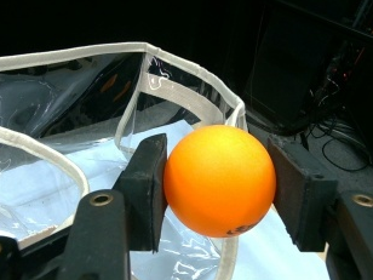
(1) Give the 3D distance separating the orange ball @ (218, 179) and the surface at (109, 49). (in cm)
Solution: Straight line: 25.6 centimeters.
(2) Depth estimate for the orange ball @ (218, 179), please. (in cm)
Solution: Around 8.0 centimeters.
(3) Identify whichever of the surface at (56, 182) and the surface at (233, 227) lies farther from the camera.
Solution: the surface at (56, 182)
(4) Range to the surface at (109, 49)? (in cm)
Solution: 29.0 centimeters.
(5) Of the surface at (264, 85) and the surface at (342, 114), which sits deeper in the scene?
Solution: The more distant is the surface at (342, 114).
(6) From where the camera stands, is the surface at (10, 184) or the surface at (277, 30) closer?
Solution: The surface at (10, 184) is the nearer one.
